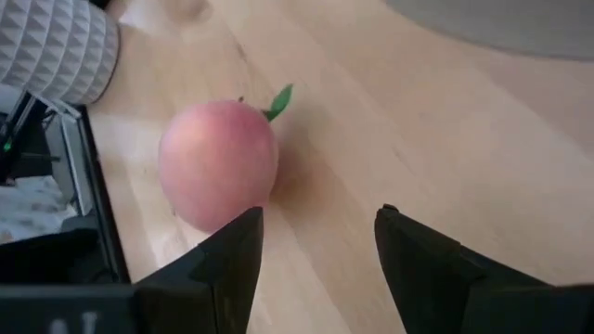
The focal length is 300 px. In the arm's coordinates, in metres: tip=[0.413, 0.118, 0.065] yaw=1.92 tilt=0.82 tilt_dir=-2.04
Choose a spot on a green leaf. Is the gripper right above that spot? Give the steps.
Green leaf: pixel (281, 100)
Where the gripper would land: (392, 222)
Error right in the image ≈ -0.075 m
Error up in the image ≈ 0.089 m
Image right, in the arm's axes = (cos(yaw), sin(yaw)) = (cos(1.92), sin(1.92)) = (-0.342, 0.940)
Image up, in the arm's axes = (-sin(yaw), cos(yaw)) = (-0.940, -0.342)
Move = error right · image right + error up · image up = -0.075 · (-0.342, 0.940) + 0.089 · (-0.940, -0.342) = (-0.058, -0.101) m
New position = tip + move = (0.413, 0.118) + (-0.058, -0.101) = (0.355, 0.017) m
Length of the move = √((-0.058)² + (-0.101)²) = 0.116 m
Lined up (within 0.02 m)? 0.116 ≥ 0.02, so no
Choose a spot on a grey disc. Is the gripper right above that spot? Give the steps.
Grey disc: pixel (535, 27)
Where the gripper would land: (392, 222)
Error right in the image ≈ 0.074 m
Error up in the image ≈ 0.090 m
Image right, in the arm's axes = (cos(yaw), sin(yaw)) = (cos(1.92), sin(1.92)) = (-0.342, 0.940)
Image up, in the arm's axes = (-sin(yaw), cos(yaw)) = (-0.940, -0.342)
Move = error right · image right + error up · image up = 0.074 · (-0.342, 0.940) + 0.090 · (-0.940, -0.342) = (-0.110, 0.039) m
New position = tip + move = (0.413, 0.118) + (-0.110, 0.039) = (0.303, 0.157) m
Length of the move = √((-0.110)² + 0.039²) = 0.117 m
Lined up (within 0.02 m)? 0.117 ≥ 0.02, so no
